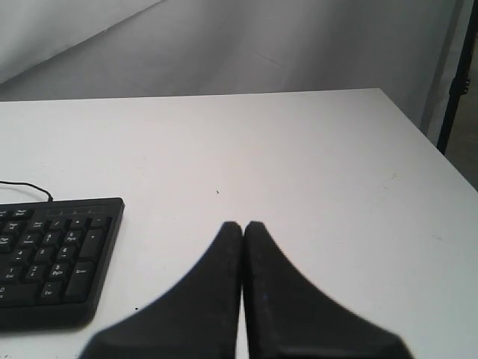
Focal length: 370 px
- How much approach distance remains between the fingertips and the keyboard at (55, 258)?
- ~17.6 cm.
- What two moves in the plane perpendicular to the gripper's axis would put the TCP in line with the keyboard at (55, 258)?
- 15.9 cm to the left; 11.6 cm down.
